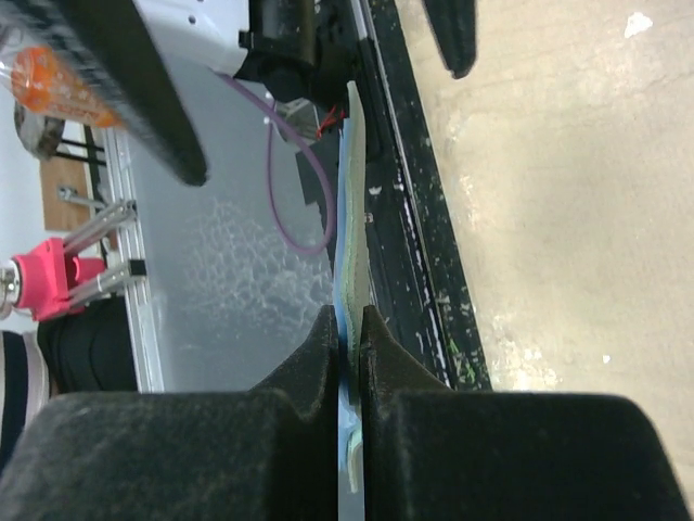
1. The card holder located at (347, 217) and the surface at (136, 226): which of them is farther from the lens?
The surface at (136, 226)
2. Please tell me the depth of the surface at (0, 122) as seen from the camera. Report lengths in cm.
229.1cm
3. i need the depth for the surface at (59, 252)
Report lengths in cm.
85.9cm
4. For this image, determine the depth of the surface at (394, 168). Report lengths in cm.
43.8cm
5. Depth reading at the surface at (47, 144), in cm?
142.1cm
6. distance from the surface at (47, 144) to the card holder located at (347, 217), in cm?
171.2cm
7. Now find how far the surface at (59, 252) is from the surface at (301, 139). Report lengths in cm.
66.1cm
